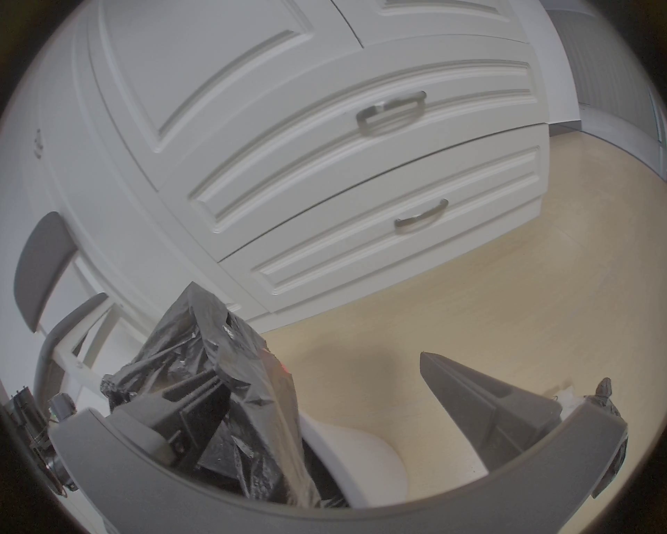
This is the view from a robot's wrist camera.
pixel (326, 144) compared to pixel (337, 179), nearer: pixel (326, 144)
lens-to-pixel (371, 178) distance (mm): 262
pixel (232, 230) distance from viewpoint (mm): 293
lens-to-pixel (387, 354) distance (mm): 321
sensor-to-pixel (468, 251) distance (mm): 380
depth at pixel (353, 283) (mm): 410
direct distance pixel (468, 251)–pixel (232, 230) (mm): 523
